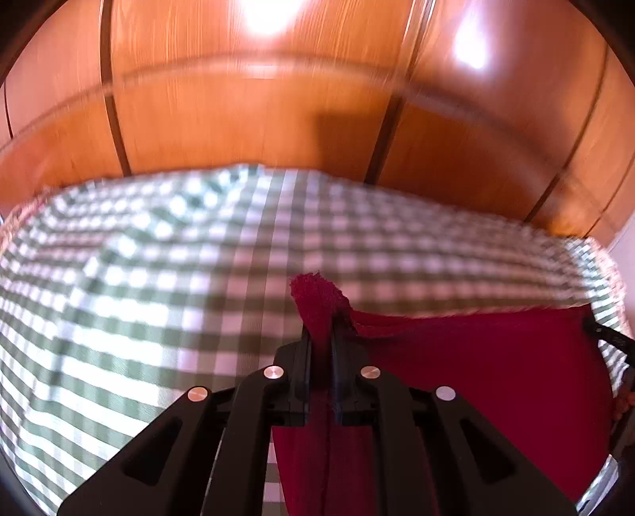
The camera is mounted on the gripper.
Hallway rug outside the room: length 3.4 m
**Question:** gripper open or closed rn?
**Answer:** It looks mostly closed, with the two fingertips close together around the red fabric.

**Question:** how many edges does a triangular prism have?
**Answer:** 9 edges

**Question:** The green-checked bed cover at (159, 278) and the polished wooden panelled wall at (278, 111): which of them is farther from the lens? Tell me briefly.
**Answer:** the polished wooden panelled wall

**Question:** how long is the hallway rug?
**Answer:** The hallway rug is 3.4 m long.

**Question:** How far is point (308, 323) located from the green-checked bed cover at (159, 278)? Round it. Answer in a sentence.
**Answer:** My estimate is 0.13 m.

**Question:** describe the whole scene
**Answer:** A wide-angle wrist view shows black gripper arms at a piece of deep red fabric. Under it is a surface covered in green, white and pale pink checks, and glossy brown wood panels run across the top. Part of another dark tool and what looks like a hand show at the right edge.

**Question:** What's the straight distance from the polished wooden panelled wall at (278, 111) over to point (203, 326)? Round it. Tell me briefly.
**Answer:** 0.25 m

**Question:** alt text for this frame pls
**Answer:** A black gripper holds up a dark red cloth over a checked fabric surface, with curved wood panels behind.

